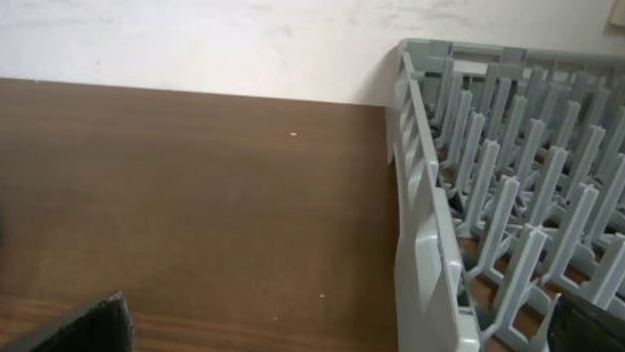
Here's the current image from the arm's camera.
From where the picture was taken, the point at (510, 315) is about two hundred eighty-six millimetres away.
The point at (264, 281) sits three hundred thirty-eight millimetres from the camera.
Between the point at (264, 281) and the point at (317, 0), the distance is three hundred seventy-five millimetres.
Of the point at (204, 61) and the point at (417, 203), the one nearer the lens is the point at (417, 203).
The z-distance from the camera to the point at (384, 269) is three hundred fifty-three millimetres.
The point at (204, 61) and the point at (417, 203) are four hundred seventeen millimetres apart.
